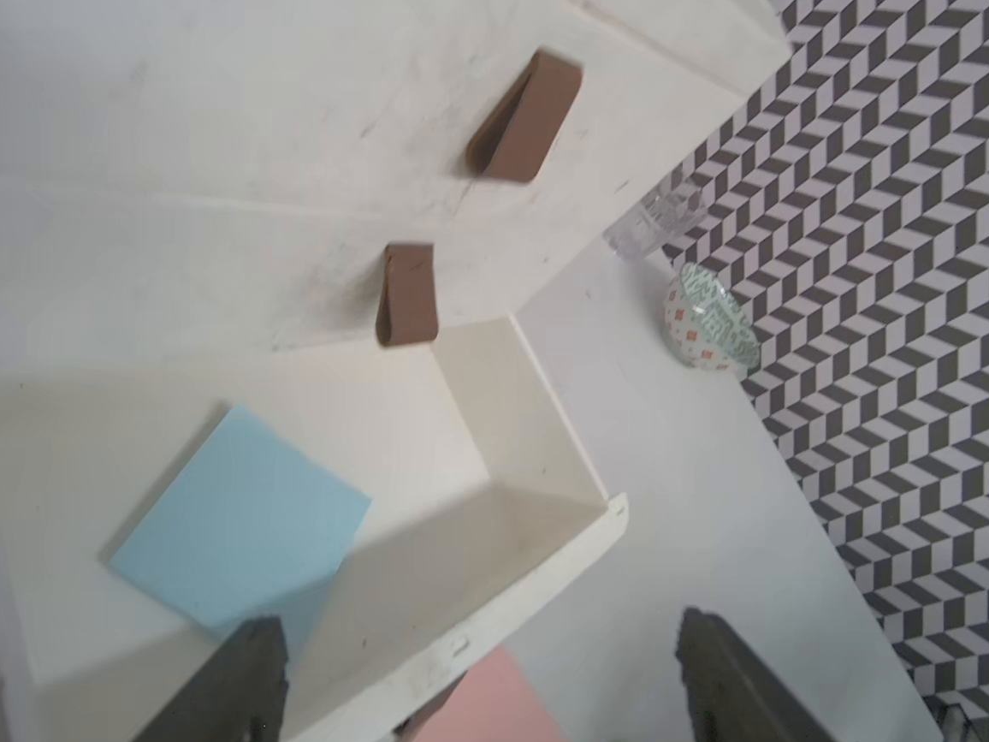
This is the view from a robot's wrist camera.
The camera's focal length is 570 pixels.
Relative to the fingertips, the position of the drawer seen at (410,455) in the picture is higher.
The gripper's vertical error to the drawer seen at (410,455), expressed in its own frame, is 0.132 meters down.
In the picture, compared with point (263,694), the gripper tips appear higher.
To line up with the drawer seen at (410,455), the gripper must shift left.
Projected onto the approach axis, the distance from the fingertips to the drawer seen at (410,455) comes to 0.193 meters.
